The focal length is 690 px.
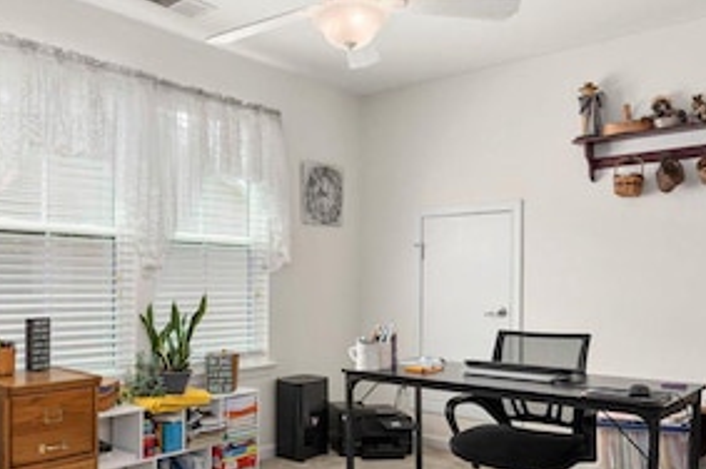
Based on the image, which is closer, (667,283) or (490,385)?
(490,385)

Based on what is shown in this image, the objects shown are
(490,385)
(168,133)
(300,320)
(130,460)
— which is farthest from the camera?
(300,320)

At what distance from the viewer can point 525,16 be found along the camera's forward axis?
4.27 m

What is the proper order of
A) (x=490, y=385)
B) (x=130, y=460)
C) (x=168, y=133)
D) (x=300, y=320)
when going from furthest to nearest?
(x=300, y=320), (x=168, y=133), (x=130, y=460), (x=490, y=385)

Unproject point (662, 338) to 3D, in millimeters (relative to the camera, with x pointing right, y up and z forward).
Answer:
(1859, -657, 4388)

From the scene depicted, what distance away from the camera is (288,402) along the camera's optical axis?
15.5 ft

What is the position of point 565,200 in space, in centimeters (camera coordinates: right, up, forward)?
(137, 19, 480)

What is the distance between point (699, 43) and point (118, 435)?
4.06 m

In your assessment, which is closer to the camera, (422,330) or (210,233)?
(210,233)

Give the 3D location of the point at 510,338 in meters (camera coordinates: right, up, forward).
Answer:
(0.75, -0.52, 3.43)

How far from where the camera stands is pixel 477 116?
5.23m

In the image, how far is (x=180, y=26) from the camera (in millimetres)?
4212

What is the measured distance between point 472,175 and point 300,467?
2422mm

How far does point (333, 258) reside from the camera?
5.48 metres

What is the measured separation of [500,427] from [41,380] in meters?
2.20

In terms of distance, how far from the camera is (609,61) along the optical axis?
185 inches

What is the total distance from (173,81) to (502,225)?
2.45 metres

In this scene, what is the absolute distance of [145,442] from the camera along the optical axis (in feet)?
11.8

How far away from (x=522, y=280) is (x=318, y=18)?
107 inches

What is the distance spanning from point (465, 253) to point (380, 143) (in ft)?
3.85

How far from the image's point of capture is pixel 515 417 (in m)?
3.54

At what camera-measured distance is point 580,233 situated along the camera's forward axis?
186 inches

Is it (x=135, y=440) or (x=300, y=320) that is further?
(x=300, y=320)
